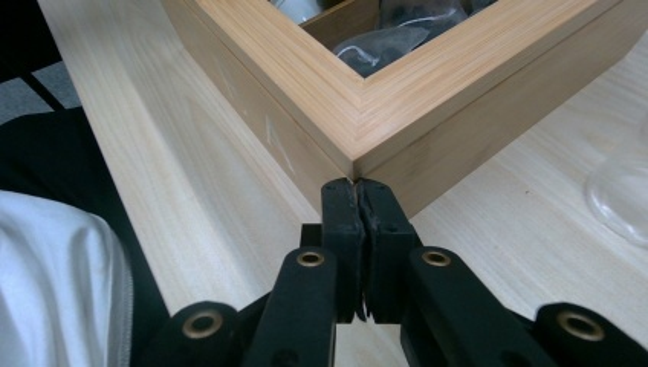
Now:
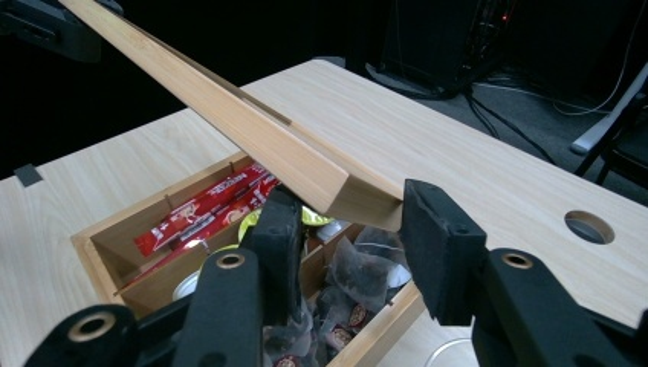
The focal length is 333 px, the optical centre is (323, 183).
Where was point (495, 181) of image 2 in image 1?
out of view
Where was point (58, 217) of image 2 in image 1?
out of view
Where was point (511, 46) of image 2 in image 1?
out of view
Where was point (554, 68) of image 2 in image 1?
out of view
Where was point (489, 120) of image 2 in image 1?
out of view
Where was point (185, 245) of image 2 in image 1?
out of view
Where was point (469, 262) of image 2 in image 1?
on the gripper
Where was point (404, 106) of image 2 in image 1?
out of view
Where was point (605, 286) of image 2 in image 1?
out of view
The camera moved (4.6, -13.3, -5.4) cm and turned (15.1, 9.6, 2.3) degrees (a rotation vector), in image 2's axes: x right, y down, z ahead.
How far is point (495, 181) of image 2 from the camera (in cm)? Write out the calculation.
In image 1: out of view, so can't triangulate
Estimated depth: about 43.5 cm
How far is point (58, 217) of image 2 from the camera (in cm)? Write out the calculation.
In image 1: out of view, so can't triangulate
Estimated depth: about 38.2 cm
